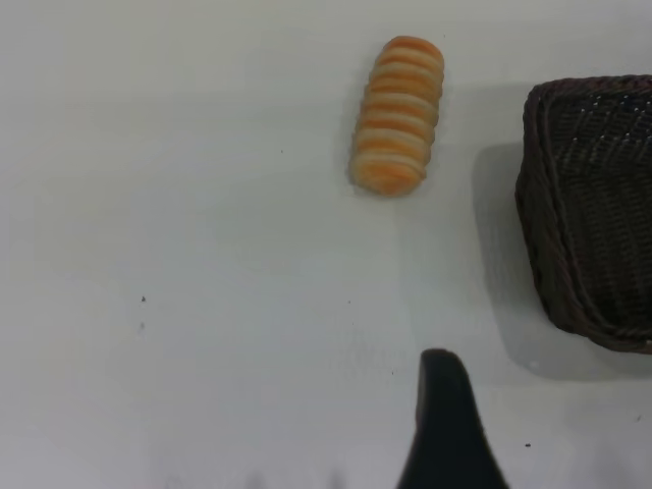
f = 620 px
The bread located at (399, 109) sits 0.508 metres from the camera.
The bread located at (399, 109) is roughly 0.063 metres across.
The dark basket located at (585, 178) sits 0.523 metres from the camera.
